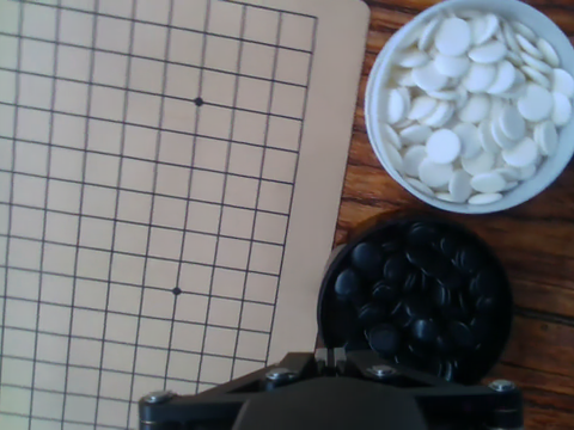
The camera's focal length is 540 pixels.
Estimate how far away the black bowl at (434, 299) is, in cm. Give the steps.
Actual size ≈ 12.5 cm
Edge pixels: (329, 267), (512, 317)
Size in the image = √((512 - 329)² + (317 - 267)²) = 190 px
Distance = focal length · actual size / size in the image = 540 · 12.5 / 190 = 35.5 cm
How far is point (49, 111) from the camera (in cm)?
36.0
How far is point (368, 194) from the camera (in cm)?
37.9
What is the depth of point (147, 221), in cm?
37.6
